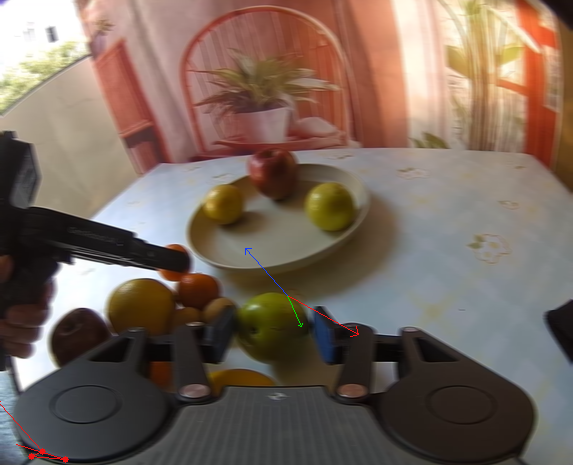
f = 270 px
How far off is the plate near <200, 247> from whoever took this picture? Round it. 27 cm.
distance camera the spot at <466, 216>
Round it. Roughly 23 cm.
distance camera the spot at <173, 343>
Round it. Estimated at 8 cm.
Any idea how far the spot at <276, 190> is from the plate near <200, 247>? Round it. It's about 11 cm.
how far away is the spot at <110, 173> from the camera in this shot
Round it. I'd estimate 91 cm.
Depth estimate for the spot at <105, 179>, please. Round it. About 91 cm from the camera.
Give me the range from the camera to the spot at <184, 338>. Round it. The spot at <184, 338> sits about 9 cm away.
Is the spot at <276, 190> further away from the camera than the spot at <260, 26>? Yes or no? no
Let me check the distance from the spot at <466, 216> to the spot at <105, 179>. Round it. The distance is about 115 cm.
